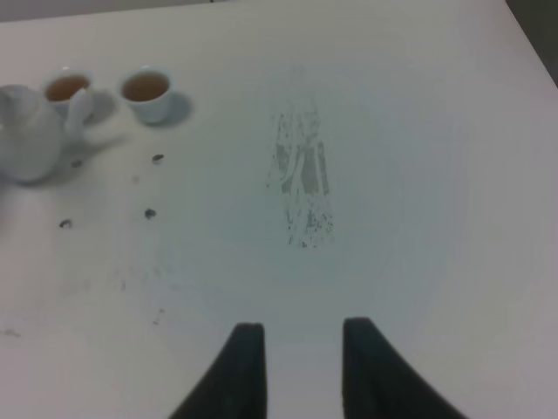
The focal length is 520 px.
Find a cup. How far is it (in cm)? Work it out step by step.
Location: (146, 87)
Edge pixels: (134, 71), (168, 114)
Size in the image = sqrt((168 - 134)**2 + (114 - 71)**2) = 55 px
Physical size ~ 5.3 cm
Distance from the camera = focal length * physical size / size in the image = 520 * 5.3 / 55 = 50.1 cm
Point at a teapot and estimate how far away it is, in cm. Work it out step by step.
Location: (36, 134)
Edge pixels: (46, 98), (46, 176)
Size in the image = 176 - 98 = 78 px
Physical size ~ 7.3 cm
Distance from the camera = focal length * physical size / size in the image = 520 * 7.3 / 78 = 48.7 cm
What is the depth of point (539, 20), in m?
0.617
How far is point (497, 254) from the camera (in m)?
0.415
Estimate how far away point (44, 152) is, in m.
0.495
